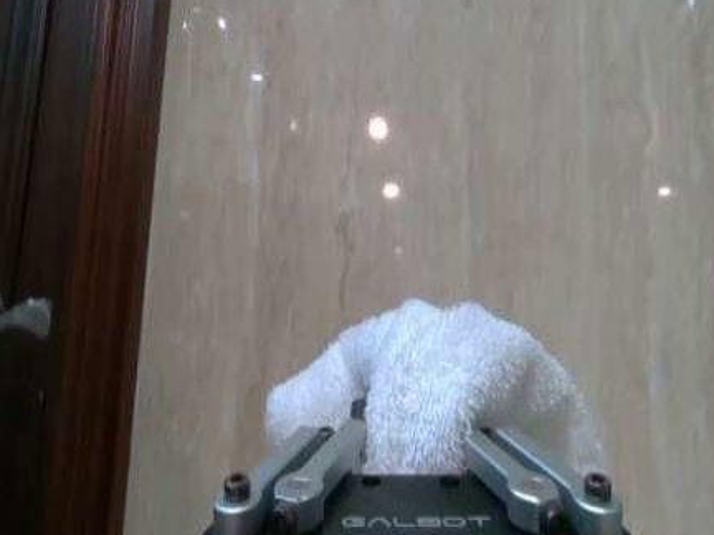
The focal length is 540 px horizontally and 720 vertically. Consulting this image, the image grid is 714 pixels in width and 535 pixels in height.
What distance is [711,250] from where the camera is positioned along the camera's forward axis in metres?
0.53

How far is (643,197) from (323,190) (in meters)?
0.33

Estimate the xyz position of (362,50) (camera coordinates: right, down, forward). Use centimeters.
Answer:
(0.6, -18.0, 58.8)

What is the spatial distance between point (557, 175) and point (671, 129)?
123mm

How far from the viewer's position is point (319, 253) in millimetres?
567

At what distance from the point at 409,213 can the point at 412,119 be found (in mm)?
78

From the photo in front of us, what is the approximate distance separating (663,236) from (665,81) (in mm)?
124

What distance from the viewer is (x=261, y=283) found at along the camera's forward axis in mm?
571

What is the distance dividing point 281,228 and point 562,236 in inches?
11.45

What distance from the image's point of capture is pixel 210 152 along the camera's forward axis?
0.59 metres

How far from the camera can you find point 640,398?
1.692 feet

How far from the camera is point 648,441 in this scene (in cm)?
51.1

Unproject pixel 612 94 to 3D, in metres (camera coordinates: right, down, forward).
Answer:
(0.267, -0.136, 0.551)

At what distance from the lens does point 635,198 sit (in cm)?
53.8

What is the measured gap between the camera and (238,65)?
60.1 cm

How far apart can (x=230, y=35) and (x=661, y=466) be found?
559 millimetres

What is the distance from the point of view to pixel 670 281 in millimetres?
526

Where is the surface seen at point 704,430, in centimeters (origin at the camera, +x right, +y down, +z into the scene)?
(33.3, 11.7, 50.9)
